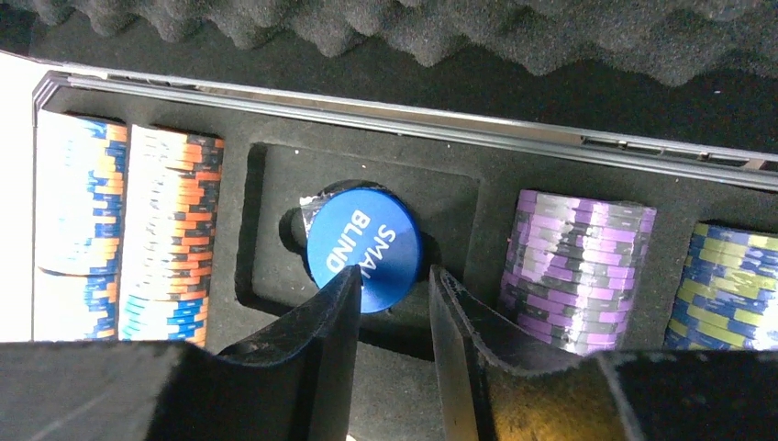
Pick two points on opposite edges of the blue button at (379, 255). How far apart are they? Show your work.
Actual size ≈ 4.6 cm
Endpoints: (314, 217), (416, 277)
Apparent size = √((416 - 314)² + (277 - 217)²) = 118 px
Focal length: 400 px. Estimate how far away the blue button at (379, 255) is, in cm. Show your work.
Distance = focal length × actual size / apparent size = 400 × 4.6 / 118 = 15.6 cm
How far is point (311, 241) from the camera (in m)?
0.159
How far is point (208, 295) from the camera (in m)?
0.168
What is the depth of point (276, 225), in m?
0.168
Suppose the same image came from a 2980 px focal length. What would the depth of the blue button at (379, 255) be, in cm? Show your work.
Distance = focal length × actual size / apparent size = 2980 × 4.6 / 118 = 116.2 cm
